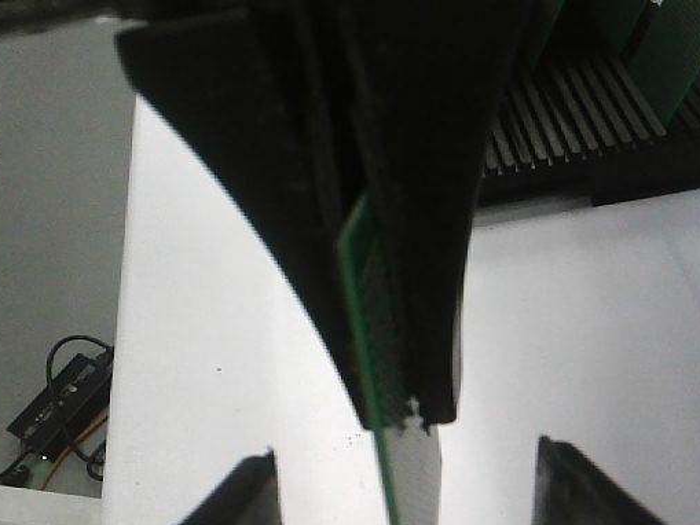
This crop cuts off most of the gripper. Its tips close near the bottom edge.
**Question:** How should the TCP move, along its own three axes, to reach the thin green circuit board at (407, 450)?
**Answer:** left: 0.1 cm, up: 0.9 cm, forward: 0.1 cm

